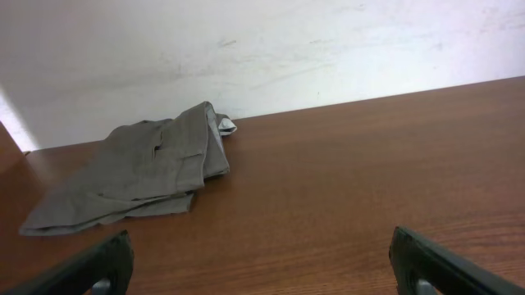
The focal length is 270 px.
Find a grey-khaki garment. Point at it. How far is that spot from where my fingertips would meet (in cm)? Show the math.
Where the fingertips would meet: at (260, 242), depth ≈ 9.5 cm
Grey-khaki garment: at (156, 159), depth ≈ 43.3 cm
Ahead = object depth − fingertip depth = 43.3 − 9.5 = 33.8 cm
Right of the fingertips ≈ -17.4 cm
Down from the fingertips ≈ -1.5 cm
Total distance = √(ahead² + right² + down²) = √(33.8² + (-17.4)² + (-1.5)²) = 38.0 cm
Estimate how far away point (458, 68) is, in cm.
60.1
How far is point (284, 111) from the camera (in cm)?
62.9
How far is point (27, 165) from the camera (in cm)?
57.4
